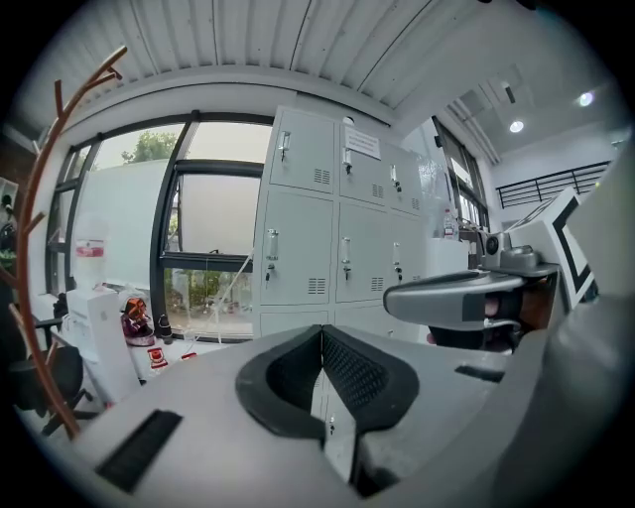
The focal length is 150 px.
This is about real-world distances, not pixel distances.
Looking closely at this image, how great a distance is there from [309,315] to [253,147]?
1.56 metres

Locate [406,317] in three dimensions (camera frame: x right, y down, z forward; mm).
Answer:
(66, 49, 98)

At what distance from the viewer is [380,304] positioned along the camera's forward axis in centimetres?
66.1

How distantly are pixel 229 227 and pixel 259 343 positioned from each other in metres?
1.40

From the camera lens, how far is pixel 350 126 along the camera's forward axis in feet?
2.15

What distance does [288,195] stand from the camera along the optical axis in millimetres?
545

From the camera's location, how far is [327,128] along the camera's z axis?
24.07 inches

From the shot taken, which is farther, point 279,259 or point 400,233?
point 400,233

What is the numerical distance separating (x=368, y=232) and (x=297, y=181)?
377mm

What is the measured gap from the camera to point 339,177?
61.8 cm

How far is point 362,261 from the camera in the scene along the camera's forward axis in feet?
2.09

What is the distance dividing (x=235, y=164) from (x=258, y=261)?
112.0cm

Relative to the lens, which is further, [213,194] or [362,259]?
[213,194]

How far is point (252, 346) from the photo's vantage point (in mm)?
71

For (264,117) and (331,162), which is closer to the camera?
(331,162)

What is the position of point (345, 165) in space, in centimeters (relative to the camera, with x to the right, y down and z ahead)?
(12.4, -40.0, 63.0)

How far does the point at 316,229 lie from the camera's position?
0.57m

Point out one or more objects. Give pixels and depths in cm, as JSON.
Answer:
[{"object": "locker bank", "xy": [336, 228], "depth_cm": 60.2}]
